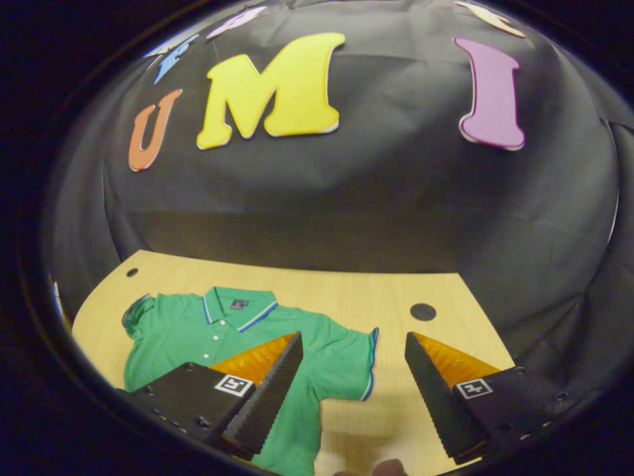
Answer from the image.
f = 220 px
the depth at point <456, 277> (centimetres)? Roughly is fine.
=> 44 cm
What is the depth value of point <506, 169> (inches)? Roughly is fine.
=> 11 in
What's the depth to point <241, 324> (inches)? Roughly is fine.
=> 13 in
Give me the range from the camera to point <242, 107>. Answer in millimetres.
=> 348 mm
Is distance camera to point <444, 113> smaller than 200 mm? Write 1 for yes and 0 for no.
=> 0
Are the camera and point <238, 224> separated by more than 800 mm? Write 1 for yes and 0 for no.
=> 0
